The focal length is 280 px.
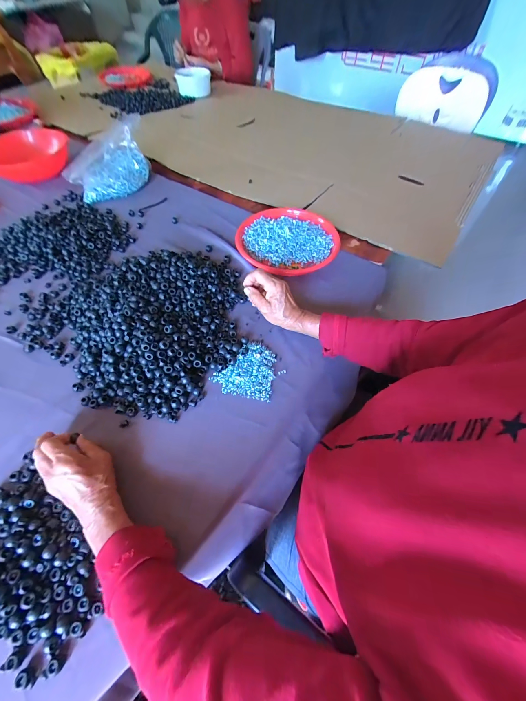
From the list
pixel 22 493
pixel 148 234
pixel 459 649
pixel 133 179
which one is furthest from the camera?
pixel 133 179

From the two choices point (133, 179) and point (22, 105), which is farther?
point (22, 105)

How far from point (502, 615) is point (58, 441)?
437 mm

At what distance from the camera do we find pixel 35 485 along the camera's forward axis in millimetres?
376

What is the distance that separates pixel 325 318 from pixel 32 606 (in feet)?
1.705

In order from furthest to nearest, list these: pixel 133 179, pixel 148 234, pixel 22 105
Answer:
pixel 22 105 > pixel 133 179 > pixel 148 234

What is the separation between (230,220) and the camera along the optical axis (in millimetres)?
739

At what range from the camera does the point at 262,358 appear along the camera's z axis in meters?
0.496

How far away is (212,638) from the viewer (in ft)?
0.756

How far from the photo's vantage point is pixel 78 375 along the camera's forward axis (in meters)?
0.467

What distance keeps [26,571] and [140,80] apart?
1.820 metres

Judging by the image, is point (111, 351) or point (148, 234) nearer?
point (111, 351)

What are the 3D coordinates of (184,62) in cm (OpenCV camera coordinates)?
(-35.9, -131.2, 125.8)

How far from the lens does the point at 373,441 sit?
29.2 cm

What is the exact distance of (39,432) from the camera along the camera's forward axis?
1.403ft

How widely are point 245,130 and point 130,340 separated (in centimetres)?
108.0

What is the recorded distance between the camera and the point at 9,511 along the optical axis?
348mm

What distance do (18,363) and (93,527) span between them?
1.095 ft

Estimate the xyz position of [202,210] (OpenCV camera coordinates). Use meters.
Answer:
(-0.161, -0.373, 0.737)

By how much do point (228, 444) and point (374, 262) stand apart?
0.531m

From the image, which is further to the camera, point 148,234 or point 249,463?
point 148,234

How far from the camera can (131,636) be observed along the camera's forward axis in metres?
0.244

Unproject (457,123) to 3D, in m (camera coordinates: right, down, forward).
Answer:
(0.972, -1.136, 1.384)
